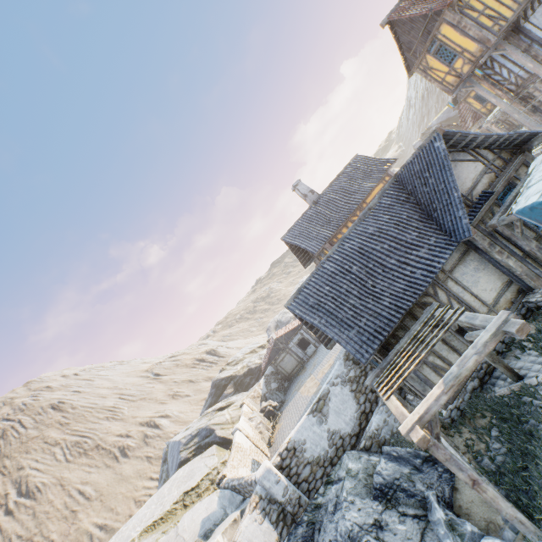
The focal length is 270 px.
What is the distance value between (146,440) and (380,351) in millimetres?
54888

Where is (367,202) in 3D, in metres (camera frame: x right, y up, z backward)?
(7.33, 5.20, -20.67)

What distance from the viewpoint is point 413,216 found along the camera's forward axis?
1081 cm

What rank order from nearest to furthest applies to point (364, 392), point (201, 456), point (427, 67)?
point (364, 392) < point (427, 67) < point (201, 456)

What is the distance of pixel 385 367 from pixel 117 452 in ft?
192

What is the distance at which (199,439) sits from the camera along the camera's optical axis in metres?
24.6

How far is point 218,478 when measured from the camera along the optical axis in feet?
45.9

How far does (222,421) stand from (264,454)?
6.68 m

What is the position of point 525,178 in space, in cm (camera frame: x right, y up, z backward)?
(856, 312, -912)

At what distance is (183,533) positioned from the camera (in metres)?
11.0

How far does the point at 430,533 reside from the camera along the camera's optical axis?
243 inches

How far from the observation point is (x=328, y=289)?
1067cm

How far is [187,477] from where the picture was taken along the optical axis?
1948cm

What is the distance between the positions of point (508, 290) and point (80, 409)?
79420mm

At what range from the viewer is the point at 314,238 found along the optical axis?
66.9 feet

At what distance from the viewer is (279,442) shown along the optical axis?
2030 cm

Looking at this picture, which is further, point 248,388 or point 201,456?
point 248,388

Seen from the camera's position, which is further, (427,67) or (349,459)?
(427,67)

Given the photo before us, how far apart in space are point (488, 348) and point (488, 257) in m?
5.59

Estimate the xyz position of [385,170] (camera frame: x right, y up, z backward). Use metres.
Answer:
(8.81, 7.71, -20.81)

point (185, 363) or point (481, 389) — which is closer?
point (481, 389)

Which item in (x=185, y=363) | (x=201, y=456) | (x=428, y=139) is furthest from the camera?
(x=185, y=363)

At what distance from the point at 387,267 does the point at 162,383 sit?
7137 cm
